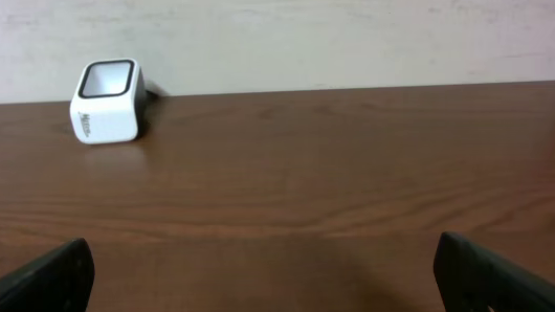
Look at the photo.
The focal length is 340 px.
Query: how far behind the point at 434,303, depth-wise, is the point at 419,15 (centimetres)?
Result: 26.6 cm
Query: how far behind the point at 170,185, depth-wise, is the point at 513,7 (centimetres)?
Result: 13.8 cm
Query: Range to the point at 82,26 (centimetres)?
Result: 52.3 cm
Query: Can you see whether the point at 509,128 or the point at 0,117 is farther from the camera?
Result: the point at 0,117
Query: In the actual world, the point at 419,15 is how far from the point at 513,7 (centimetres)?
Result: 14.2 cm
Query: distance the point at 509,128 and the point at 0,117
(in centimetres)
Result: 81.3 cm
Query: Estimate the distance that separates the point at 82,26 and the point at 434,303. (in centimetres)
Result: 59.8 cm
